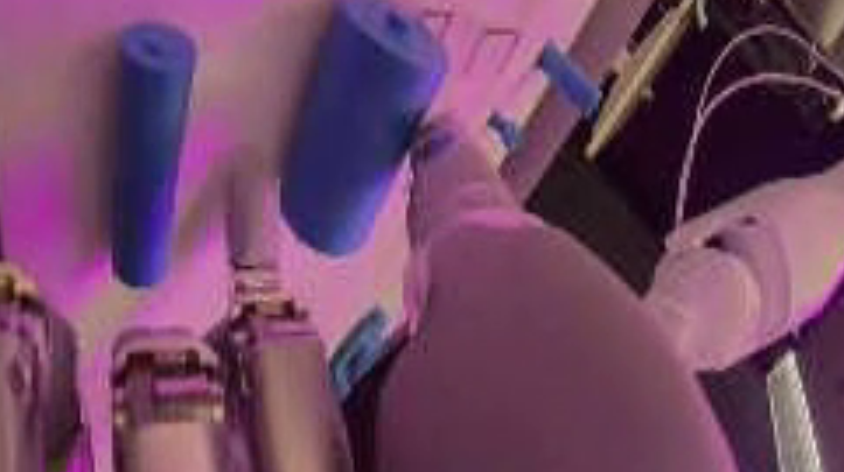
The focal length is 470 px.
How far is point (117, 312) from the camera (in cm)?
12.8
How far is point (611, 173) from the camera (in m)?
2.216
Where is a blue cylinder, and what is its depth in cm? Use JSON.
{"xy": [362, 120], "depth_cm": 12.2}
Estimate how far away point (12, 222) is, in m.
0.082
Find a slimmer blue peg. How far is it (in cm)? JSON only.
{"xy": [152, 148], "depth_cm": 8.2}
